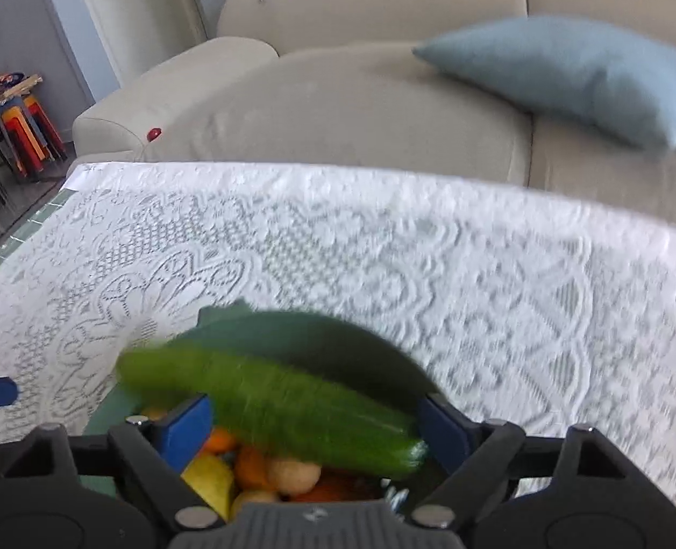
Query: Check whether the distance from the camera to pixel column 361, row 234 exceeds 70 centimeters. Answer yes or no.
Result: No
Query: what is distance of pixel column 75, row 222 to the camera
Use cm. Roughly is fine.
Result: 54
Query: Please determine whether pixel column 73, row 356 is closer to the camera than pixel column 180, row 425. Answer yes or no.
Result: No
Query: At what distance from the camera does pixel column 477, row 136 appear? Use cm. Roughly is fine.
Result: 50
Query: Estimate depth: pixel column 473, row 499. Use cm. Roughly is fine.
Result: 6
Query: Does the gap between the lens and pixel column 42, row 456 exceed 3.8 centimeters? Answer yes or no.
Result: Yes
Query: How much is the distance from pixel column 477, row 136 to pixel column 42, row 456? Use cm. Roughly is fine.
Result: 55
